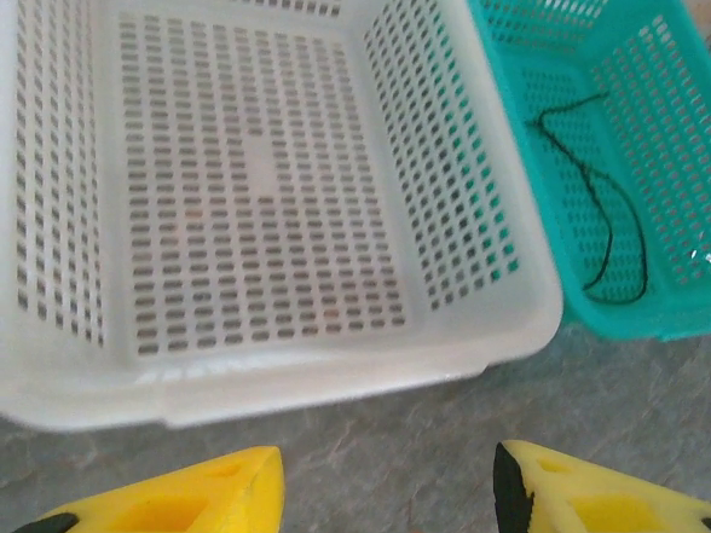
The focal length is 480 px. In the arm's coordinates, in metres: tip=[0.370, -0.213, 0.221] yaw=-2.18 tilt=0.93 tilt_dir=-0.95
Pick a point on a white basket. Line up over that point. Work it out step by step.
White basket: at (270, 210)
Spot straight below the gripper: (246, 486)
Error right in the image: about -0.003 m
Error up in the image: about 0.174 m
Image right, in the arm's axes = (cos(yaw), sin(yaw)) = (cos(-2.18), sin(-2.18)) = (-0.572, -0.820)
Image up, in the arm's axes = (-sin(yaw), cos(yaw)) = (0.820, -0.572)
Move = error right * image right + error up * image up = -0.003 * (-0.572, -0.820) + 0.174 * (0.820, -0.572) = (0.144, -0.097) m
Target = tip + move = (0.370, -0.213) + (0.144, -0.097) = (0.514, -0.310) m
Distance to move = sqrt(0.144^2 + (-0.097)^2) = 0.174 m
Already lined up (within 0.02 m)? 0.174 >= 0.02, so no
